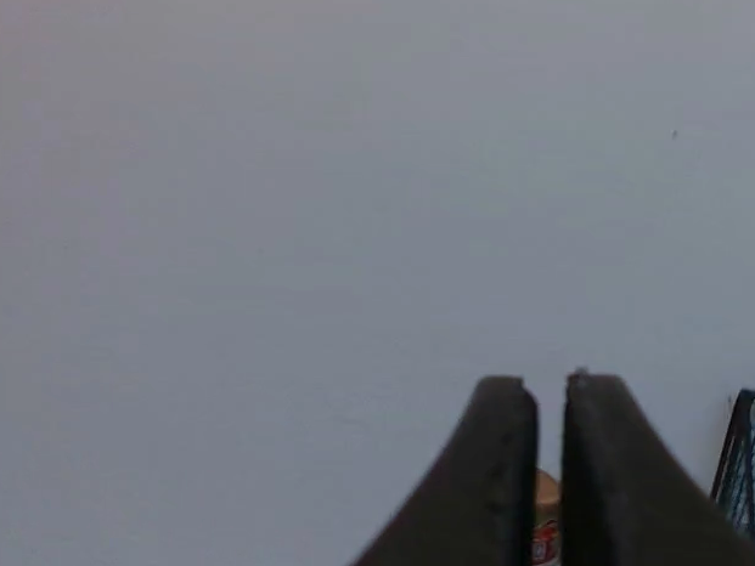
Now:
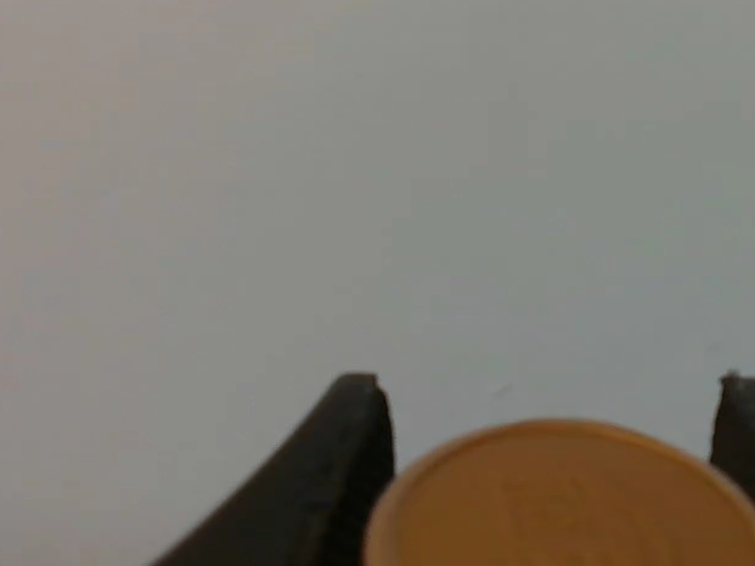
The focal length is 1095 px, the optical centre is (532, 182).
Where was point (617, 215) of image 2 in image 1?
out of view
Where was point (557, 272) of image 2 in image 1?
[733, 63]
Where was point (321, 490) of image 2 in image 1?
on the gripper
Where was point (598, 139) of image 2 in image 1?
out of view
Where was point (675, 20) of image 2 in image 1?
out of view
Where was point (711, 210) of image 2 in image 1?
out of view
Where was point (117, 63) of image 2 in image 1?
out of view
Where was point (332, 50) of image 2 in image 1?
out of view
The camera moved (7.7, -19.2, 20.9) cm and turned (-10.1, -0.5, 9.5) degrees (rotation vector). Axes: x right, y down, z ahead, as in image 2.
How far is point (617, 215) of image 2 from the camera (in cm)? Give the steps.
Same point in image 1: out of view, so can't triangulate
Estimated depth ≈ 30.4 cm
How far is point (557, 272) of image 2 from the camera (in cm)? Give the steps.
Same point in image 1: (733, 63)
Lens distortion: small
With the camera's turn undone = (733, 63) rotated by (10.1, 0.5, -9.5) degrees = (711, -172)
Shift in y = -172 - 272 = -444 px
Pixels from centre = -172 - 182 = -354 px
Depth = (focal length · move down - pixels from centre · move ahead) / shift = (1095 · (-19.2) - (-354) · 20.9) / (-444) = (-21024 - (-7398.6)) / (-444) = -13625.4 / (-444) = 30.7 cm
